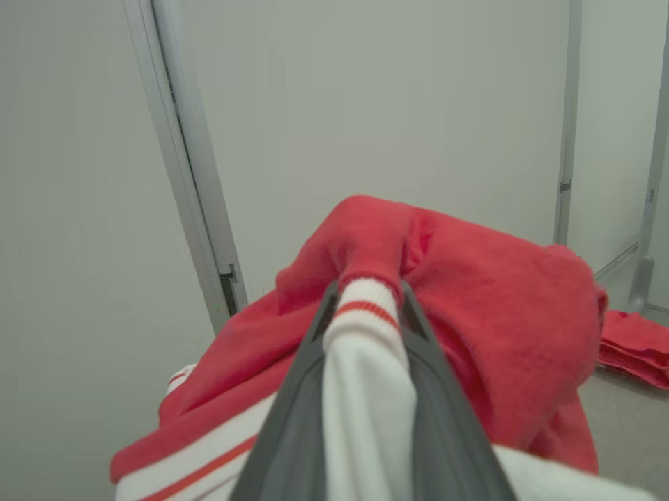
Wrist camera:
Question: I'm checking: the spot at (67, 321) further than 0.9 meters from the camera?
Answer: no

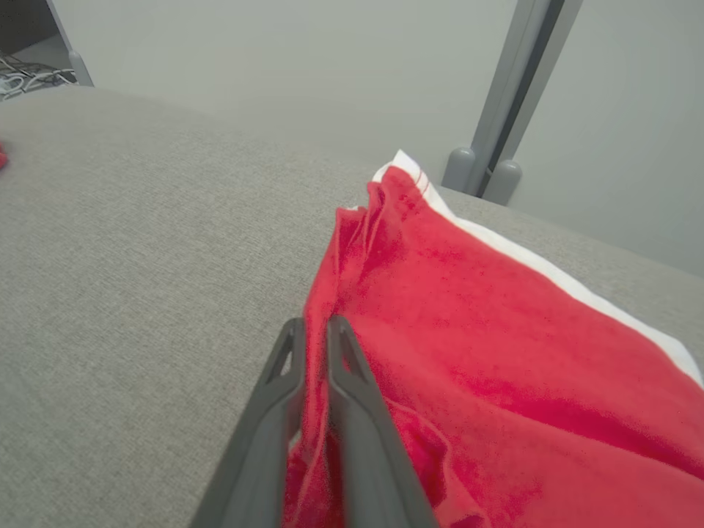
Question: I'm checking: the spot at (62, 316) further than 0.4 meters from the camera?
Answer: no

